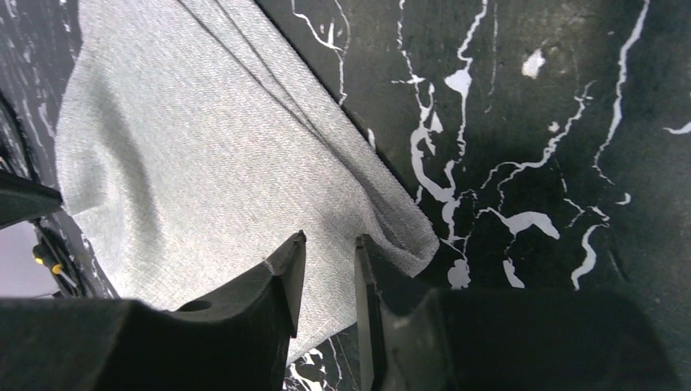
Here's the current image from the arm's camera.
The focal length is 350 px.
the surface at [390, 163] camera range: 135 mm
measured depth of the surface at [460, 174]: 120 mm
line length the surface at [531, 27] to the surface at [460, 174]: 47 mm
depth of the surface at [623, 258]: 100 mm
